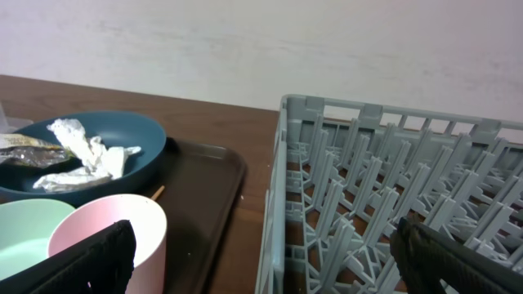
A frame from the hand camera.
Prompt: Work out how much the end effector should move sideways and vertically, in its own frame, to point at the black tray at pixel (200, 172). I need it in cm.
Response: The gripper should go 9 centimetres to the left and 13 centimetres down.

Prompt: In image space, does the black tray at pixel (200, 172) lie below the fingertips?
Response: No.

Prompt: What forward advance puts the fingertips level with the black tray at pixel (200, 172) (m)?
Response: Estimated 0.27 metres.

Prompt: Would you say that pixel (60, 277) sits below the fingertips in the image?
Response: Yes.

